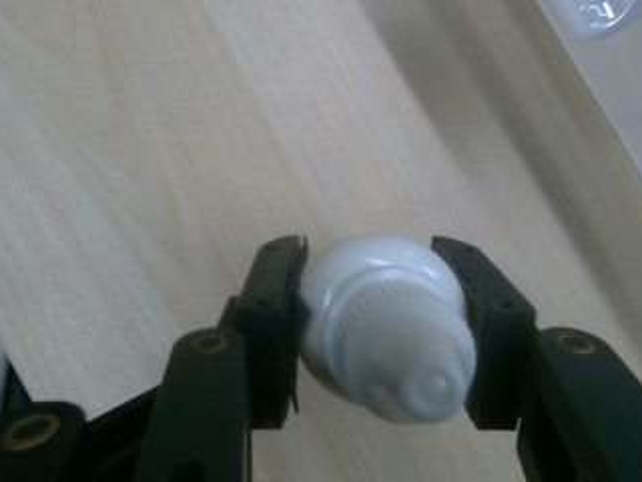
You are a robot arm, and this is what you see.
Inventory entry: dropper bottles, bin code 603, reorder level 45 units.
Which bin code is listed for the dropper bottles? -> Bin code 603
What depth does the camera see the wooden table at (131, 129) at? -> around 0.143 m
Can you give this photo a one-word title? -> Gripped
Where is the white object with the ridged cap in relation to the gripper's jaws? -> It is between the two black jaws of the gripper.
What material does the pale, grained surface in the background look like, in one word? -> Wood
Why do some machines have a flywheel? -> A flywheel stores rotational energy, which helps keep a machine's speed steady.
